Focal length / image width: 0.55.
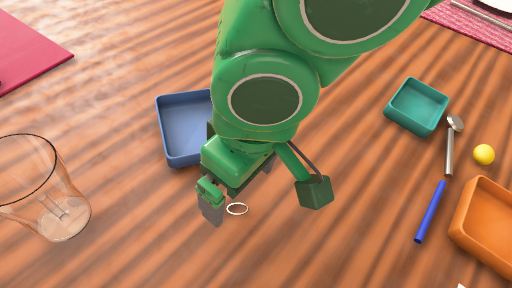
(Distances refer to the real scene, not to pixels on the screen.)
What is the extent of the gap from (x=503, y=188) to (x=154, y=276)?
584 millimetres

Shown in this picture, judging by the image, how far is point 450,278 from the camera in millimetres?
435

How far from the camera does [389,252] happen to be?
446 millimetres

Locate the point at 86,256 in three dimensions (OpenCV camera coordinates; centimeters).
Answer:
(-22.6, 15.0, 38.6)

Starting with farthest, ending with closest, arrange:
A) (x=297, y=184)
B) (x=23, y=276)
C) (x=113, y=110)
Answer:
1. (x=113, y=110)
2. (x=23, y=276)
3. (x=297, y=184)

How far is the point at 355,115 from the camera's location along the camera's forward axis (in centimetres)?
60.5

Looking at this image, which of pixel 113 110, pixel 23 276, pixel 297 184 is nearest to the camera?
pixel 297 184

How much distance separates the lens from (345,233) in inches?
17.86

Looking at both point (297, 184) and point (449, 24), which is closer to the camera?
point (297, 184)

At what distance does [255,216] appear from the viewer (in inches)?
17.70

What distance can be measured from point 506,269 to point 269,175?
1.244ft

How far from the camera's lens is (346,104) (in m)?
0.62

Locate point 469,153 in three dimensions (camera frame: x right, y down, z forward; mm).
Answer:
(432, 19, 587)

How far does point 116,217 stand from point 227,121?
0.973 feet

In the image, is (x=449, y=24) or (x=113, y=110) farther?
(x=449, y=24)

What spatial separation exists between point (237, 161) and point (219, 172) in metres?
0.02

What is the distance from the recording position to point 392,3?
132 mm

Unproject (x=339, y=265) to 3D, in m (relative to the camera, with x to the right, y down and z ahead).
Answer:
(0.122, 0.178, 0.424)

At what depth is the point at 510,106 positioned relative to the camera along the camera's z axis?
692mm

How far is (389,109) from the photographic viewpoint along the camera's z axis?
0.59 m

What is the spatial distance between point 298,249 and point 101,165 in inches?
13.19

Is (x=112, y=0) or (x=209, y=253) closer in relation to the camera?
(x=209, y=253)

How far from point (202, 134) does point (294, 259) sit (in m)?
0.26
